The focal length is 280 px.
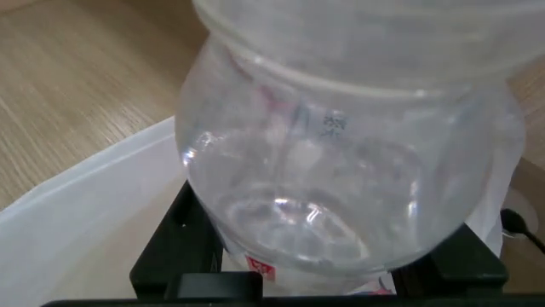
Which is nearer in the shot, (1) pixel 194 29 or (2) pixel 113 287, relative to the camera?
(2) pixel 113 287

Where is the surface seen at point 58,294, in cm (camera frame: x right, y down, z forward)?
(-13.5, 9.0, 17.1)

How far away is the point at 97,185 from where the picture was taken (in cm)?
21.2

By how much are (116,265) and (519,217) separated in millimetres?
309

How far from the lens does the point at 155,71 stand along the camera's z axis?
11.15 inches

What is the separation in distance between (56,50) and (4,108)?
3.23 inches

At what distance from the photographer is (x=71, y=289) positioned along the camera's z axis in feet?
0.567

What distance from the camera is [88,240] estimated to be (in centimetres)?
18.9

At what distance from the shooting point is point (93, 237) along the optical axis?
19.1 cm

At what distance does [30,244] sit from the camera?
0.185 m

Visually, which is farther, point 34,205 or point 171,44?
point 171,44

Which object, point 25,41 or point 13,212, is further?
point 25,41

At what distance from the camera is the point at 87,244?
18.8cm

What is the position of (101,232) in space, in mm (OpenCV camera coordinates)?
(-121, 57, 193)

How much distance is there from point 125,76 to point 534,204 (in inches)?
15.35

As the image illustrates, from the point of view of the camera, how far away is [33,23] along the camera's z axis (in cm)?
30.6

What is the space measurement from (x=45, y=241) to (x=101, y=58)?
0.624 ft

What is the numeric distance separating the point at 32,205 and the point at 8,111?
104 mm

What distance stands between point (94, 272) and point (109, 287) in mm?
15

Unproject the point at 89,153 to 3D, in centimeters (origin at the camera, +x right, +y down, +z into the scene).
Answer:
(-15.2, 0.1, 22.7)

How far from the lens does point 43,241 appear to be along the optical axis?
18.6 centimetres
